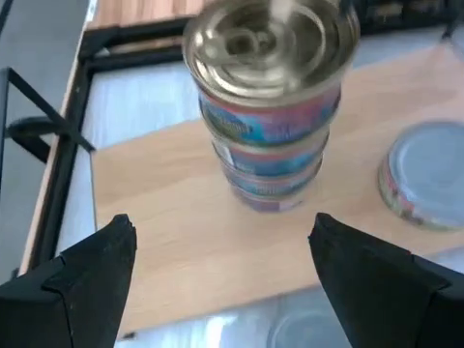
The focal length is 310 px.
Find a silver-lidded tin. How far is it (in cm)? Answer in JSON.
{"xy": [438, 175], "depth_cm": 23.6}
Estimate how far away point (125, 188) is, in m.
0.322
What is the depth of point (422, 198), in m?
0.233
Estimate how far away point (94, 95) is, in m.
0.455
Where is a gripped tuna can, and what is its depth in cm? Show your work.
Pixel: (269, 48)
Edge pixels: (191, 72), (344, 72)
Size in the image = 344 - 191 = 153 px
Actual size ≈ 7.1 cm
Distance from the camera = focal length · actual size / size in the image = 310 · 7.1 / 153 = 14.4 cm
